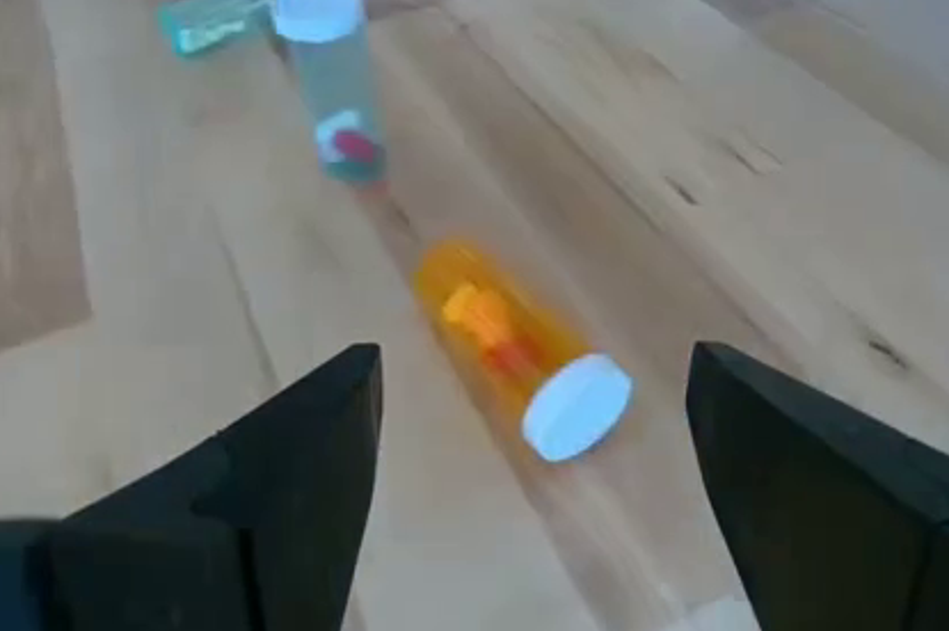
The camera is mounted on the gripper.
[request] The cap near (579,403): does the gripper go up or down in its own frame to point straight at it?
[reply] down
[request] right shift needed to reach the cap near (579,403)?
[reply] yep
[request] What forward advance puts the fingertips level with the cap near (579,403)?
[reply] 1.9 in
